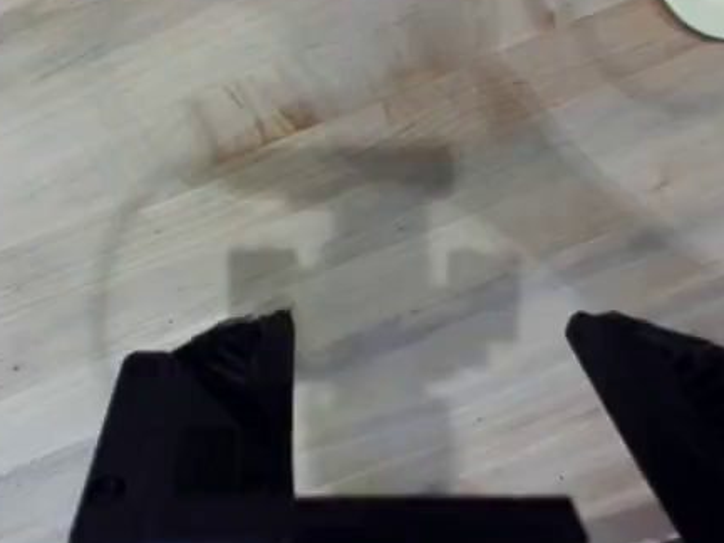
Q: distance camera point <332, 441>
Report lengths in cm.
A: About 41.7cm from the camera.
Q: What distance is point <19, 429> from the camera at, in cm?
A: Around 39.2cm.
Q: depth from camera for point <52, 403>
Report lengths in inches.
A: It's about 15.5in away.
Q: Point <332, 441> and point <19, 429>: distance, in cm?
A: My estimate is 21.5cm.
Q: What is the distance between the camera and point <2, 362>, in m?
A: 0.386m, roughly.
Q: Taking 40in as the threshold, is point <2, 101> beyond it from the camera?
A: No.
